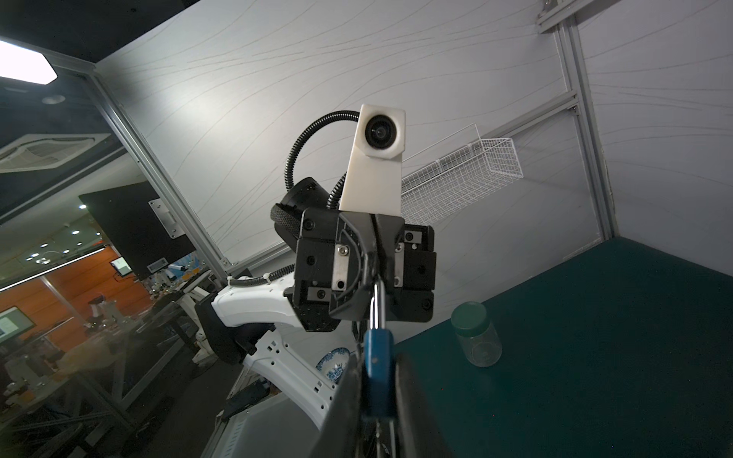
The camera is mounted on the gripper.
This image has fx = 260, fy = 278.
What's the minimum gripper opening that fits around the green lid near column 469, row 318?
Approx. 7.8 cm.
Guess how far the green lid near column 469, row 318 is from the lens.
Approx. 56.1 cm.
